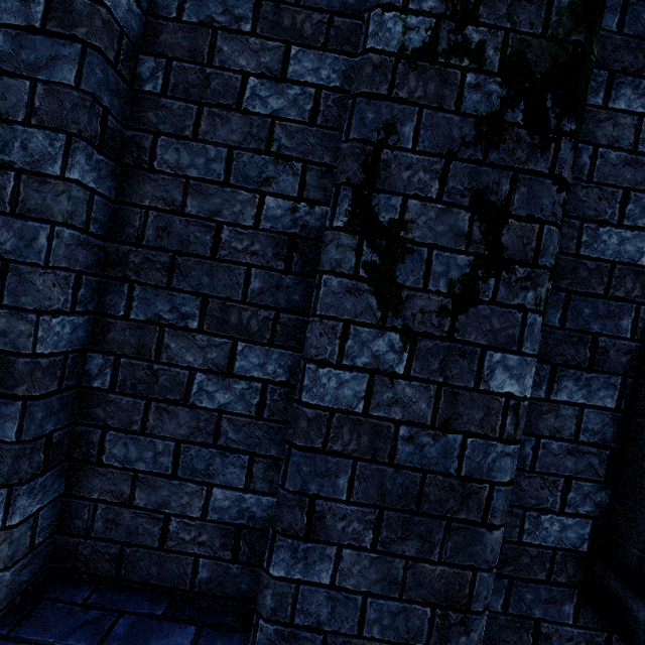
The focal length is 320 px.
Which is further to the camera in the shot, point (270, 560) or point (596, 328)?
point (596, 328)

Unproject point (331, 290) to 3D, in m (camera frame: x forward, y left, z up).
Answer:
(1.34, -0.04, 0.13)

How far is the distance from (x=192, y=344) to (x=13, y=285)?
73 centimetres

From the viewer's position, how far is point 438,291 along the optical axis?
1.35 metres

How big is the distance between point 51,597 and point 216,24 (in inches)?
113

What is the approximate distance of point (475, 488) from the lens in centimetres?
136

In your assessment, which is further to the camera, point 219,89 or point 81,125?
point 219,89

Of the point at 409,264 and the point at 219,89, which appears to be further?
the point at 219,89

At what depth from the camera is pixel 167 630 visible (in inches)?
58.1

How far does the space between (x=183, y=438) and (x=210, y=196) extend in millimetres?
1232

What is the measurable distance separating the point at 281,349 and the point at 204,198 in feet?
2.79

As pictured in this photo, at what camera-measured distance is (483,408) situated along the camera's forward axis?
1357 mm

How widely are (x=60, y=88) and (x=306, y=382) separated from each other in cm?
157

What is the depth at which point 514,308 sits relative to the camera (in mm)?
1352

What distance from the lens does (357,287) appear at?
134 cm

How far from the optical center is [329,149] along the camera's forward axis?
5.31 feet

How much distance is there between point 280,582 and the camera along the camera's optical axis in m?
1.36

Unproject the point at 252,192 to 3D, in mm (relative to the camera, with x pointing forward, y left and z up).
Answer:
(1618, 351, 650)

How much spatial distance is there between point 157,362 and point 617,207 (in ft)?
8.06

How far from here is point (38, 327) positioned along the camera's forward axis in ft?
4.42

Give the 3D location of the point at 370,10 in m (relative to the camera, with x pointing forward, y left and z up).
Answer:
(1.35, -0.20, 1.30)
